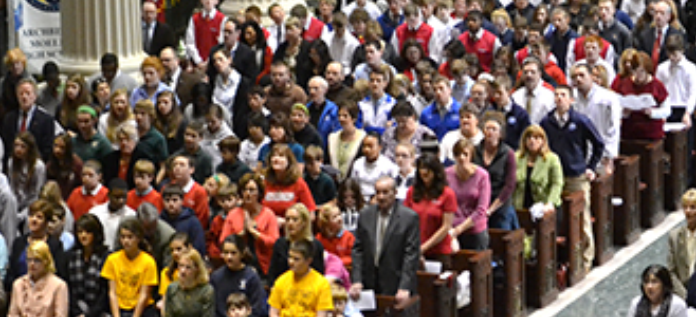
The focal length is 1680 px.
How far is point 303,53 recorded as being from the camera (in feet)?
56.4

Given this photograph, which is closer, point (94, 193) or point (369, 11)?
point (94, 193)

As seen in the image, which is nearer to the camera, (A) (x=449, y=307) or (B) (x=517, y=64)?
(A) (x=449, y=307)

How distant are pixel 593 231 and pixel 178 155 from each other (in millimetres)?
4538

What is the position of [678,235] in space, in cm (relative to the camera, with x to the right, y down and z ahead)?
(230, 54, 1165)

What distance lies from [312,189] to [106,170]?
208 centimetres

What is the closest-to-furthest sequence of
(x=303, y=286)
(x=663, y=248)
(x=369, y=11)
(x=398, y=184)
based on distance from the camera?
(x=303, y=286) < (x=398, y=184) < (x=663, y=248) < (x=369, y=11)

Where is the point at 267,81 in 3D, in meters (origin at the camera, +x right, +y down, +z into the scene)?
(-0.77, -0.74, 16.18)

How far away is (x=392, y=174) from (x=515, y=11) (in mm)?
7408

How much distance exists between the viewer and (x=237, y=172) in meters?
13.3

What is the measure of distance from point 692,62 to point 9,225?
8.06 meters

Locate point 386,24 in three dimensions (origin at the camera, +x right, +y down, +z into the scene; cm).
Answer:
(43, -152, 1896)

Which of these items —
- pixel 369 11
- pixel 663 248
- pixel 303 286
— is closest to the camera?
pixel 303 286

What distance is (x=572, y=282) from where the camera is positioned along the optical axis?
49.1 ft

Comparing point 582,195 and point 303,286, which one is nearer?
point 303,286

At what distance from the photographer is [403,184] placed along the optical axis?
13.4 m

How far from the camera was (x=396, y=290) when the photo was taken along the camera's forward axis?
12.1 m

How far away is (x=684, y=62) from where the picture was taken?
1656cm

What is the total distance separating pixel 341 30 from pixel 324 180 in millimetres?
4605

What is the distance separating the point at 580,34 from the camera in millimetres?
16784

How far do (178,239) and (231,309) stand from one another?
89cm

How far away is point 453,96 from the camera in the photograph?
15.5 m

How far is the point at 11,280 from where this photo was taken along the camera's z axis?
1207 cm
